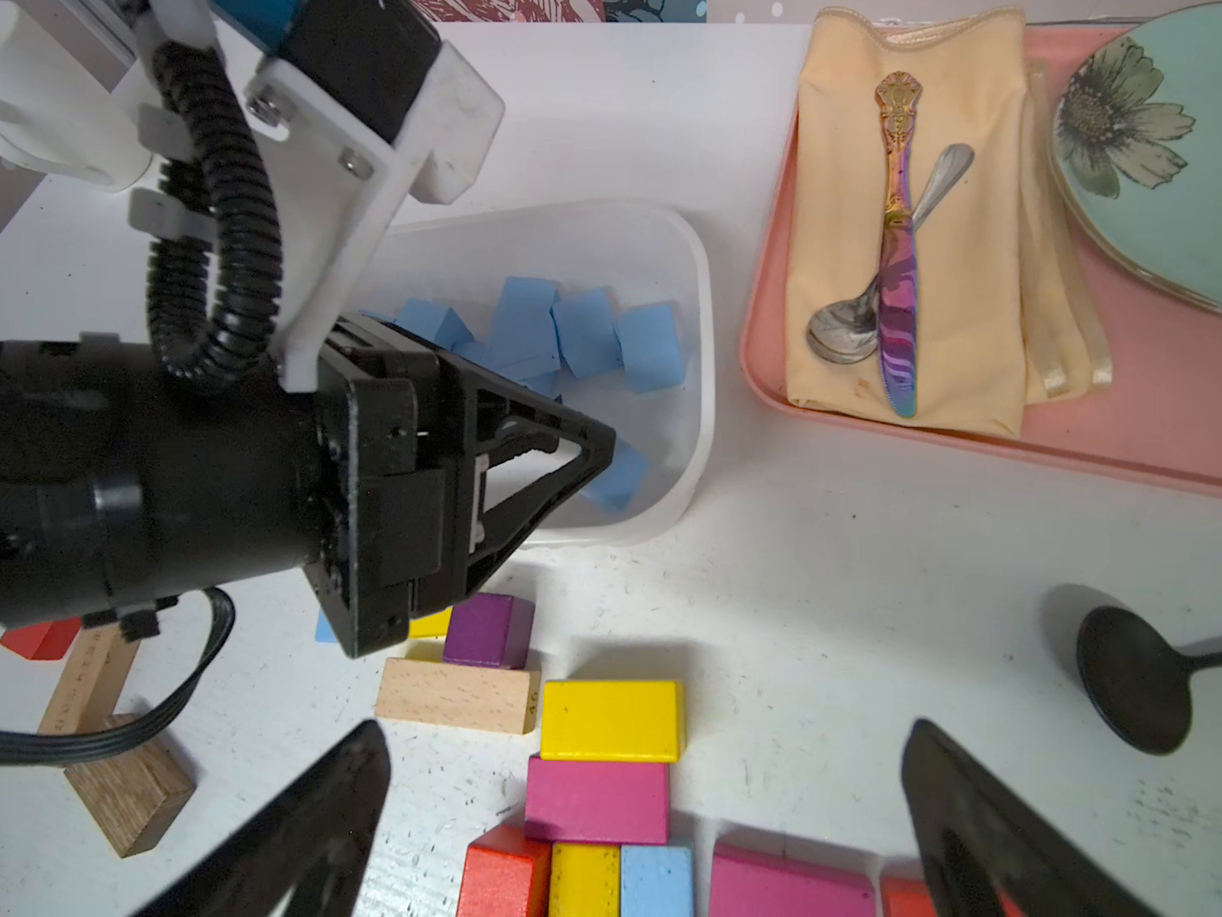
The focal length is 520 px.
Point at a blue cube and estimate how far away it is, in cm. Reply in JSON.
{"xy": [585, 313], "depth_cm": 27.8}
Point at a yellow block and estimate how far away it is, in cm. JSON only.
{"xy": [606, 720], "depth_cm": 21.2}
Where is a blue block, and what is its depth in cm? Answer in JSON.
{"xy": [646, 326], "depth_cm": 27.0}
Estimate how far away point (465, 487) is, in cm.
13.6
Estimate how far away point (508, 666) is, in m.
0.23
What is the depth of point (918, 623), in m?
0.23
